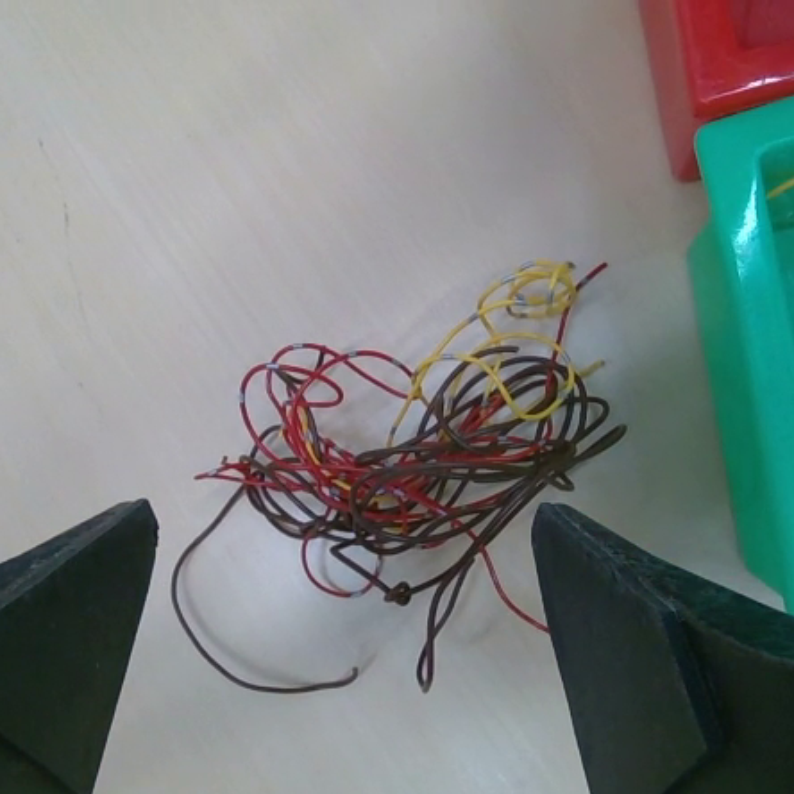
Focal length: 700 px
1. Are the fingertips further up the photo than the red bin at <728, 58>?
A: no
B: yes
A
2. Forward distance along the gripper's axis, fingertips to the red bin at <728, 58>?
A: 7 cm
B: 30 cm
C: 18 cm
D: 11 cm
A
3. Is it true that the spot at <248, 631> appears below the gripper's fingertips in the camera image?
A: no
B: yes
B
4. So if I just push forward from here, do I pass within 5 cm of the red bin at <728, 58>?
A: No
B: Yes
A
